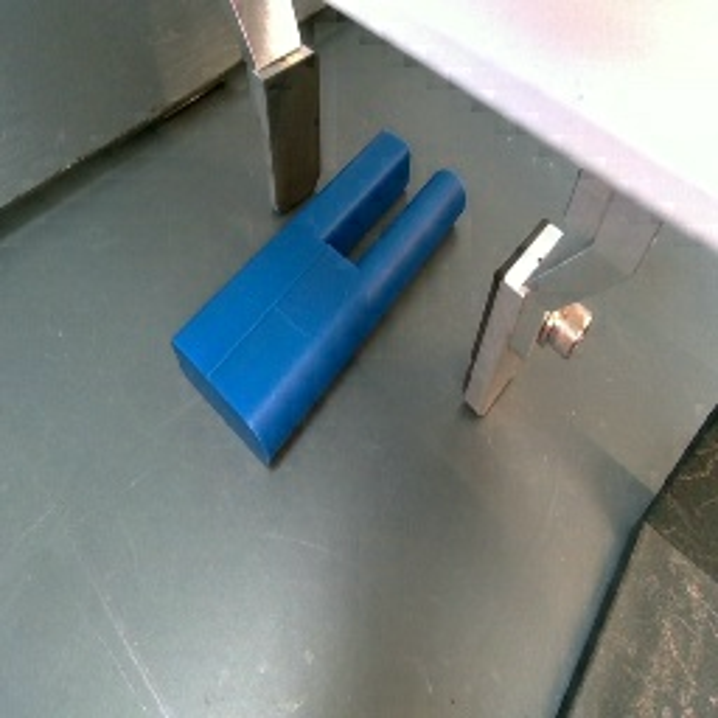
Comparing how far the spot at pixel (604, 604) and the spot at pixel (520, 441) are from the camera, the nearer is the spot at pixel (604, 604).
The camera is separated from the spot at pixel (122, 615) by 106 mm.
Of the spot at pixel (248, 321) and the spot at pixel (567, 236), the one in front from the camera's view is the spot at pixel (567, 236).
